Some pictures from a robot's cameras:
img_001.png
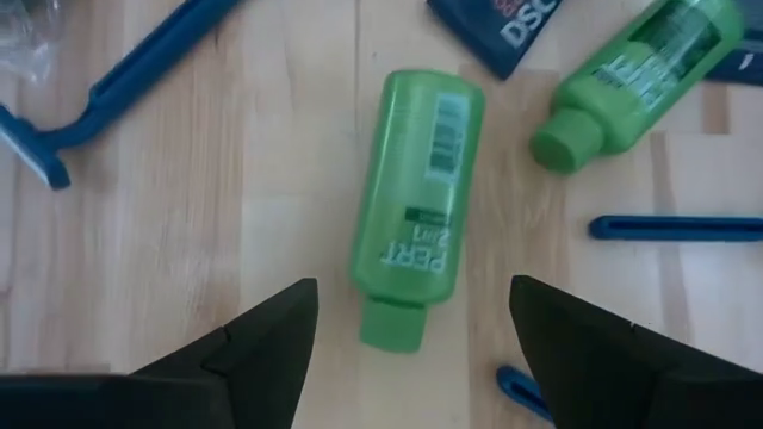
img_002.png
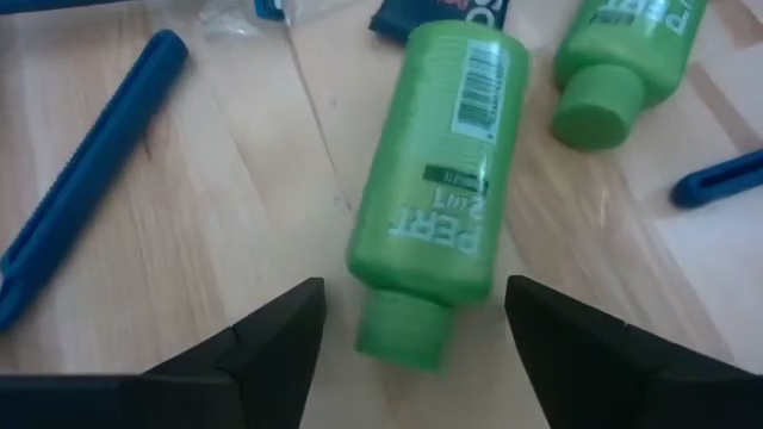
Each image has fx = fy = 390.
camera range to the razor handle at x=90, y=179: 11 cm
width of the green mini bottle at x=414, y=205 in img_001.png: 4 cm
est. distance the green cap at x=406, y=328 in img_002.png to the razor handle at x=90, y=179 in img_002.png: 10 cm
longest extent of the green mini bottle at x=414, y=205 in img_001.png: 10 cm
